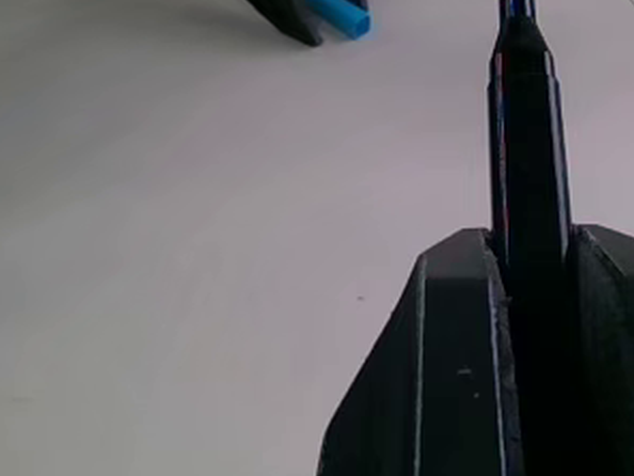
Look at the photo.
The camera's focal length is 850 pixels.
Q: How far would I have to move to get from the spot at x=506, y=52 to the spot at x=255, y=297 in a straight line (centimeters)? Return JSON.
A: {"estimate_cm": 18.2}
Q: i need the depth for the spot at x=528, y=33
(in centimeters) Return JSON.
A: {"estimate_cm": 10.6}
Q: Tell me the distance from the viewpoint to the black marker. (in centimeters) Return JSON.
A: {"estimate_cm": 9.5}
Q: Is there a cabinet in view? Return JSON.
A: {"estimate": false}
